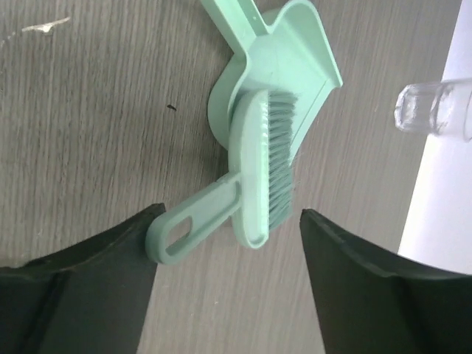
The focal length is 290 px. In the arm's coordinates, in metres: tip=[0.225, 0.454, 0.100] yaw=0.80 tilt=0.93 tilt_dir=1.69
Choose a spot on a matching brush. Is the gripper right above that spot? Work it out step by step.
Matching brush: pixel (259, 158)
Spot straight below the gripper: (211, 203)
Offset right in the image ≈ 0.055 m
Offset up in the image ≈ 0.018 m
Image right, in the arm's axes = (cos(yaw), sin(yaw)) = (cos(0.80), sin(0.80)) = (0.697, 0.717)
Image up, in the arm's axes = (-sin(yaw), cos(yaw)) = (-0.717, 0.697)
Move = offset right * image right + offset up * image up = 0.055 * (0.697, 0.717) + 0.018 * (-0.717, 0.697) = (0.025, 0.052) m
New position = tip + move = (0.225, 0.454) + (0.025, 0.052) = (0.250, 0.506) m
Distance to move = sqrt(0.025^2 + 0.052^2) = 0.058 m
Lined up (within 0.02 m)? 0.058 >= 0.02, so no
